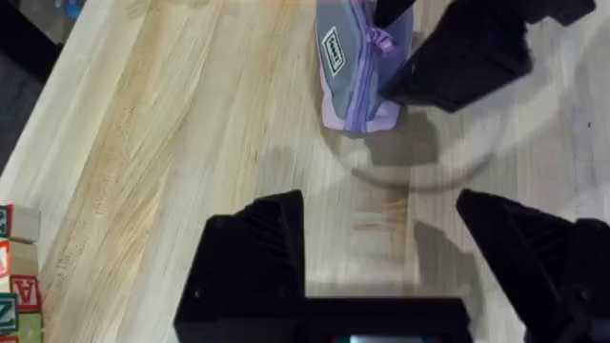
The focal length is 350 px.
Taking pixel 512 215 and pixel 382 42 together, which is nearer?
pixel 512 215

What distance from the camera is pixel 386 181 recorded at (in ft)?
1.04

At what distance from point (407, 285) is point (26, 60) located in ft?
4.85

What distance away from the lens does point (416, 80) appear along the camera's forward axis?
227mm

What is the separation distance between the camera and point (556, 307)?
0.14 meters

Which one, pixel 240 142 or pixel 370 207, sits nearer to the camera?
pixel 370 207

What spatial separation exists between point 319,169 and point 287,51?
0.14 meters

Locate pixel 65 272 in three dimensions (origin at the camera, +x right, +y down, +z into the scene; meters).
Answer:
(-0.215, 0.089, 0.315)

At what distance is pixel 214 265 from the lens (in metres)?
0.14

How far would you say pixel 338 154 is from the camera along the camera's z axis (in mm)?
329

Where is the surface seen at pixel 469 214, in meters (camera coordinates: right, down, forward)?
(0.093, 0.022, 0.192)

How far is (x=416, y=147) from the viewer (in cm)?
32.5

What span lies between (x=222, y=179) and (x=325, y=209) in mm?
103

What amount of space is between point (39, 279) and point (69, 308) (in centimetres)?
4.2

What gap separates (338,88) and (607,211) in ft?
0.81

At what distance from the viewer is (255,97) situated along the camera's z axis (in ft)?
1.18

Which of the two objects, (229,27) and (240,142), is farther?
(229,27)

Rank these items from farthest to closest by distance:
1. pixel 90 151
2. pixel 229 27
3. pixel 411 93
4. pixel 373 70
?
pixel 229 27
pixel 90 151
pixel 373 70
pixel 411 93

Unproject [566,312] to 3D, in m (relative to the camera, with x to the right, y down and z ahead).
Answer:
(0.103, 0.053, 0.135)

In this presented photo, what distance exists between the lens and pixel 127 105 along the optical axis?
14.68 inches

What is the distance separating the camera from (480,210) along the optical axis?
0.610 ft

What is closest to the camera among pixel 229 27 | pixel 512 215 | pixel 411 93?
pixel 512 215

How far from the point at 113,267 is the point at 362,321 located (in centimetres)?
28.4
